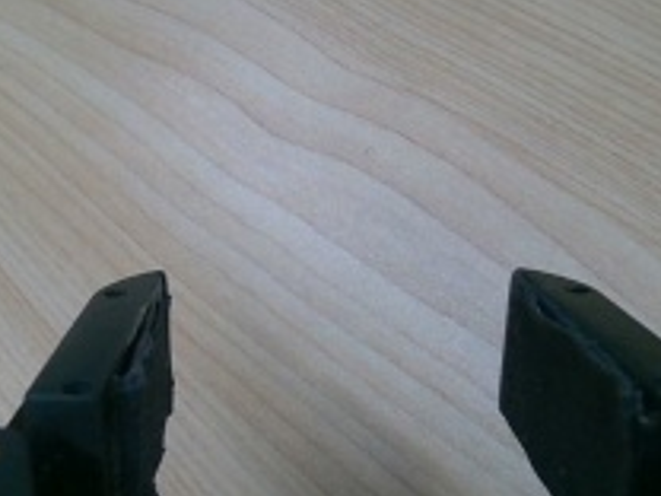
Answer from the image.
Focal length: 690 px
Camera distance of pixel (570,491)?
0.081 m.
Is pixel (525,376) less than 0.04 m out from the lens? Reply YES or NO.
NO.
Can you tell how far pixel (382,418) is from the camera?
0.137 m.
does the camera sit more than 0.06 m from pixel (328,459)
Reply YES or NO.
YES.
